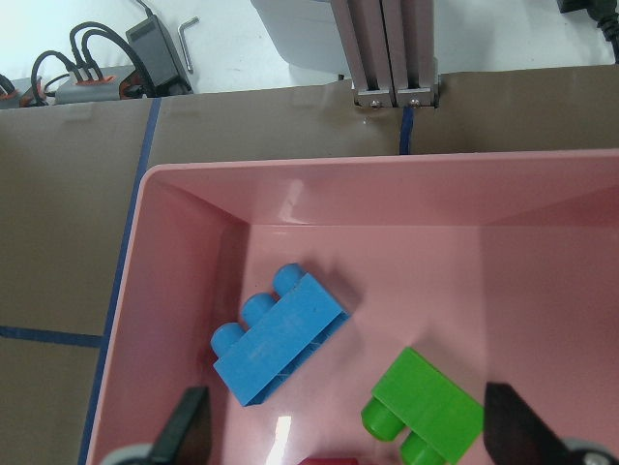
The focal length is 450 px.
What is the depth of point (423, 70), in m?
0.33
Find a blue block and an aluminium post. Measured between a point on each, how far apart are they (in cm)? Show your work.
Blue block: pixel (280, 334), depth ≈ 31.1 cm
Aluminium post: pixel (393, 47), depth ≈ 30.7 cm
Offset in the image plane ≈ 21.1 cm
Depth offset = 31.1 - 30.7 = 0.4 cm
Straight-line distance = √(offset in the image plane² + depth offset²) = √(21.1² + 0.4²) = 21.1 cm
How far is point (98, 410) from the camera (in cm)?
25.8
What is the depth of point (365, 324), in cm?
33.3
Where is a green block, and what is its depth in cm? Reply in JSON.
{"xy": [426, 407], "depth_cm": 27.3}
